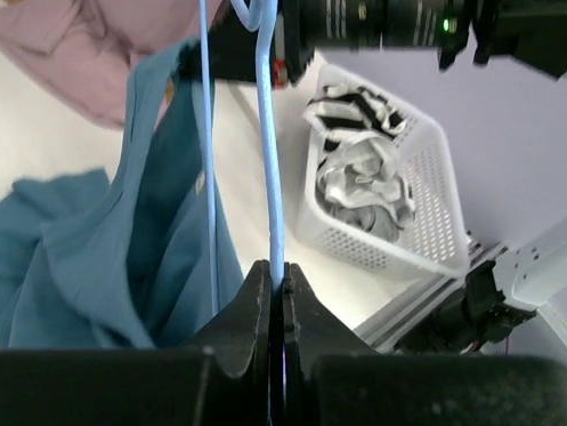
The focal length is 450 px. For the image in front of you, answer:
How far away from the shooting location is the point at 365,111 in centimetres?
66.1

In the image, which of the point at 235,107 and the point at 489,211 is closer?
the point at 235,107

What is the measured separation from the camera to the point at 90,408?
0.103ft

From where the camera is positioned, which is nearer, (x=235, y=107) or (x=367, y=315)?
(x=367, y=315)

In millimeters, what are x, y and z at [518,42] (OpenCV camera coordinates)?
(149, -108, 278)

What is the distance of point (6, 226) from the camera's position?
456mm

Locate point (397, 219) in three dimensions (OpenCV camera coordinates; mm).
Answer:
(170, 10, 662)

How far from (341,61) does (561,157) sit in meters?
0.51

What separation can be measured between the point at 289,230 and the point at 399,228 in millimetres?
171

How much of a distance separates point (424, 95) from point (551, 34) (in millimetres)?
675

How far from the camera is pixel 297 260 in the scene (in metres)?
0.62

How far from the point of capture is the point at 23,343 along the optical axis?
390mm

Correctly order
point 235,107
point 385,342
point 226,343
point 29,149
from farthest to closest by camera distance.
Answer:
point 235,107, point 385,342, point 29,149, point 226,343

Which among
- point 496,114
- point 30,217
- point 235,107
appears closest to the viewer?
point 30,217

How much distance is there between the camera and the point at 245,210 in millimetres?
627

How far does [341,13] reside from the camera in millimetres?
289

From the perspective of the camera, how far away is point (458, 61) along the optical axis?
851 millimetres

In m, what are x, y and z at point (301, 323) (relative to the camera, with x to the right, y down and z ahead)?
(0.004, 0.022, 0.090)

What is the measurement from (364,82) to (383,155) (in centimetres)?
21.5

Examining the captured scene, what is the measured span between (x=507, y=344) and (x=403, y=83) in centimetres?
55.1

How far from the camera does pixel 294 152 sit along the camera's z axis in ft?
2.45

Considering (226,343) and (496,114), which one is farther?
(496,114)

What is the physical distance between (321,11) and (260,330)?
256 millimetres
